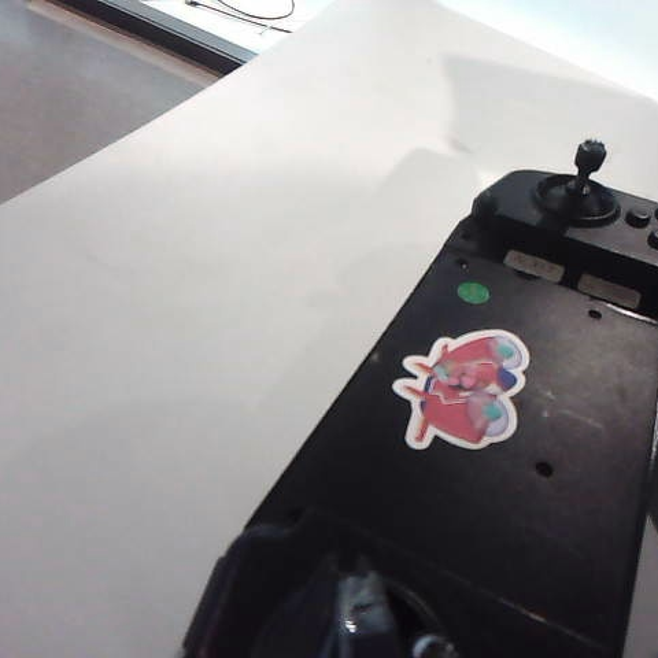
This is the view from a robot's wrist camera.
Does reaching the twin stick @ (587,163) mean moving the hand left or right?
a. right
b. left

a

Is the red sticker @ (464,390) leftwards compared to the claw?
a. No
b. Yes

a

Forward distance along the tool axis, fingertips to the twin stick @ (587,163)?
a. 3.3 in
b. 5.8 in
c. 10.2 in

b

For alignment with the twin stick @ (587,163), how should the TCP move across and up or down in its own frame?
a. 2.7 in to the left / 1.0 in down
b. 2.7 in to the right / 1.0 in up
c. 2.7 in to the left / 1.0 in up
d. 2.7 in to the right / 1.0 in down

b

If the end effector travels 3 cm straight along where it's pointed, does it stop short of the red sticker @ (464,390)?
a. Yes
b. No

a

